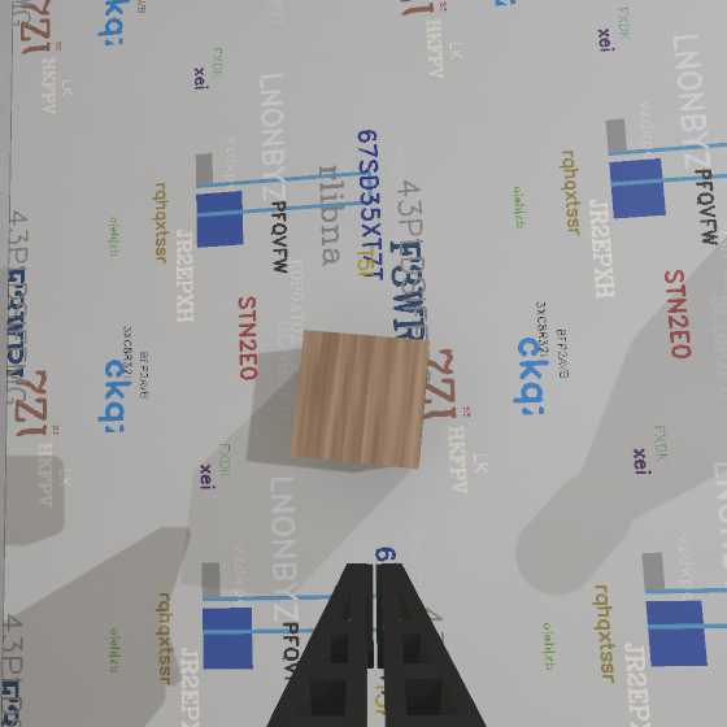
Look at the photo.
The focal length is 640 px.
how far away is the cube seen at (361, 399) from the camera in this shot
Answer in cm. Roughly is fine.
About 26 cm.
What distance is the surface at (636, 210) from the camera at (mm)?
Maybe 305 mm.
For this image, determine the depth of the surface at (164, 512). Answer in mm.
Roughly 313 mm.
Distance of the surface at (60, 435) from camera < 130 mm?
No.
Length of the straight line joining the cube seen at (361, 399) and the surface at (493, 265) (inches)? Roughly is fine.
Estimated: 4 in.
